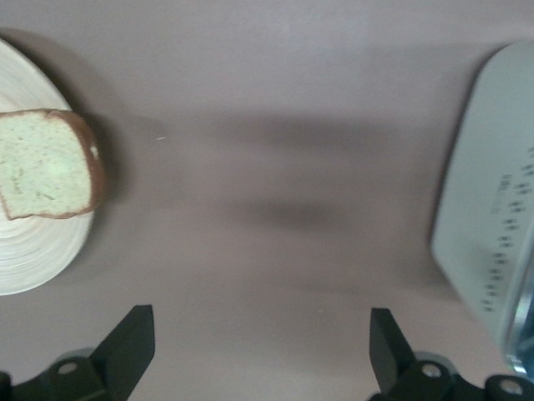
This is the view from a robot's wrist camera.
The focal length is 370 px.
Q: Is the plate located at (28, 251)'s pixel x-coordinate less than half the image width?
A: yes
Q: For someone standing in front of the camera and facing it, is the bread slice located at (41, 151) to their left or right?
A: right
